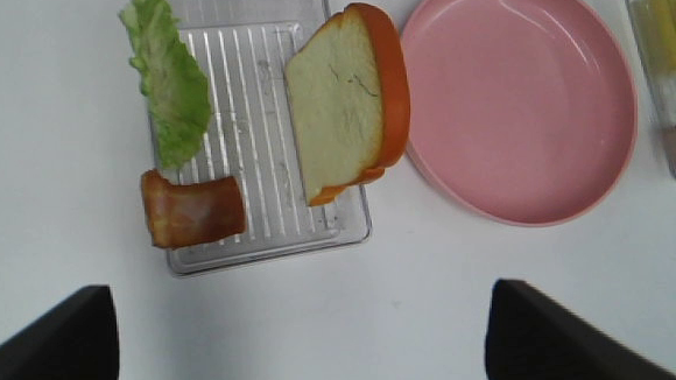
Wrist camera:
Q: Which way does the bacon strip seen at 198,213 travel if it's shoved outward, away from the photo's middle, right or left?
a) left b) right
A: a) left
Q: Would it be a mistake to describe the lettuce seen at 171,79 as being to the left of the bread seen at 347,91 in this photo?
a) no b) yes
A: a) no
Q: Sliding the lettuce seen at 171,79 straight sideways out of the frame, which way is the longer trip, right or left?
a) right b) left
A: a) right
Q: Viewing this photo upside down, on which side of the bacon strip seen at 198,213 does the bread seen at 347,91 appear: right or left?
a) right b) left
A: b) left
